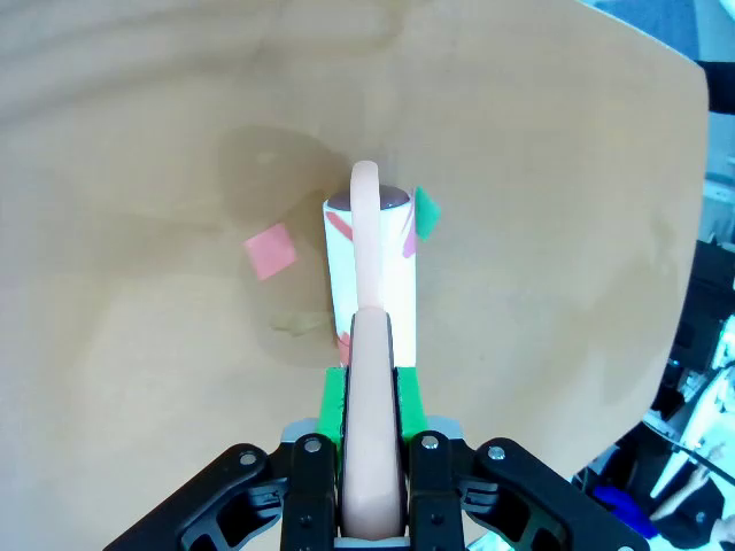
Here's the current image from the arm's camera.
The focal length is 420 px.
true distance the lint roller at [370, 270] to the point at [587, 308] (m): 0.307
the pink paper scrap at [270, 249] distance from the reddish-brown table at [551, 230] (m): 0.222
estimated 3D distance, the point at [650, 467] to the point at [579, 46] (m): 1.961
